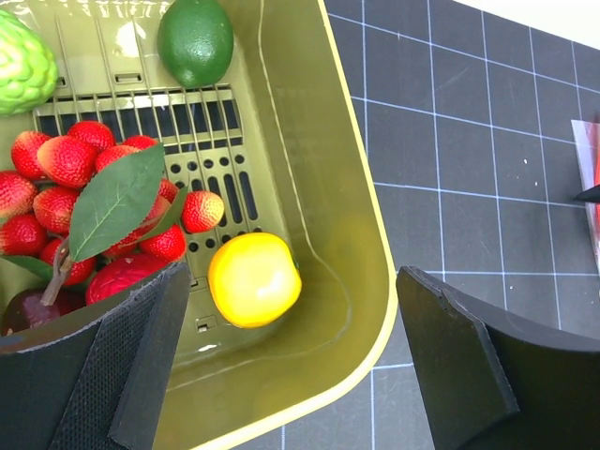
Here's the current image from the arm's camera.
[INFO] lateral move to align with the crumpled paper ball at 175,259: no crumpled paper ball in view
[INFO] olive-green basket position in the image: 375,281
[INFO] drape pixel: not in frame
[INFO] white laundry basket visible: NO
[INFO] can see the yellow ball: YES
